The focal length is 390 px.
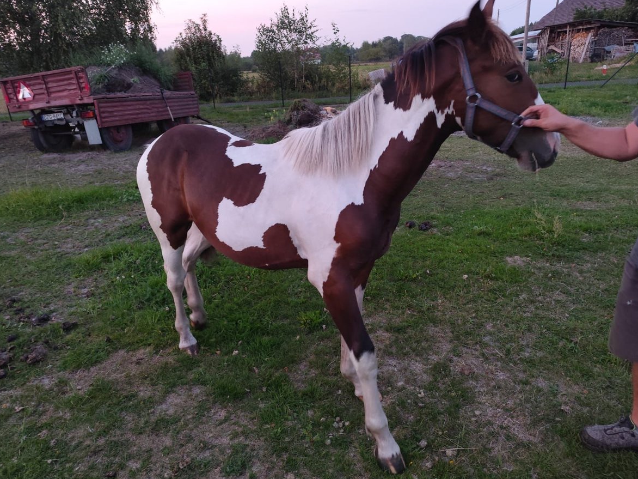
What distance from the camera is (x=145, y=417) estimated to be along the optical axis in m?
2.45

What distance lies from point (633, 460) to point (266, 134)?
904cm

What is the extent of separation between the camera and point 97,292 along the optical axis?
373 centimetres

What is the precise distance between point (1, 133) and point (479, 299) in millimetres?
15422

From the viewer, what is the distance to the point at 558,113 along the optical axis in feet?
5.22

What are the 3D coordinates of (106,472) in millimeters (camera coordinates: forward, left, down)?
(2098, 1143, 1253)

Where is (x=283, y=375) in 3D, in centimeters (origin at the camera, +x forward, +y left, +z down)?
(275, 25, 96)

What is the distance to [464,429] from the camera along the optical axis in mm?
2284

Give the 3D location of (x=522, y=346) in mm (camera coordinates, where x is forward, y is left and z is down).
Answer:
(2914, -1523, 803)

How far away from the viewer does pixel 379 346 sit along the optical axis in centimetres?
299

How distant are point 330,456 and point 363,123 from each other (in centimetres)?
181

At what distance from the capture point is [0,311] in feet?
11.2

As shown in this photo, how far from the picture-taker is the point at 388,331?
10.4ft

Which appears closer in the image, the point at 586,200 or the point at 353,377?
the point at 353,377

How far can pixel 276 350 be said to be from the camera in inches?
119

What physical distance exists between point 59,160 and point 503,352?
9.51 meters

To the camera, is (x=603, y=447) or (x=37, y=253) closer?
(x=603, y=447)

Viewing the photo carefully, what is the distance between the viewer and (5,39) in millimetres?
11706

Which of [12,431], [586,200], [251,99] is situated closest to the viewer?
[12,431]

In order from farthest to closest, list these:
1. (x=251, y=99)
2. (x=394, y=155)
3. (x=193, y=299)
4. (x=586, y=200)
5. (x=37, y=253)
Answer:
(x=251, y=99), (x=586, y=200), (x=37, y=253), (x=193, y=299), (x=394, y=155)

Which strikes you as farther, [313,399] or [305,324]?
[305,324]

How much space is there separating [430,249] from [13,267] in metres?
4.46

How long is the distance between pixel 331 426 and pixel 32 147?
1144 centimetres
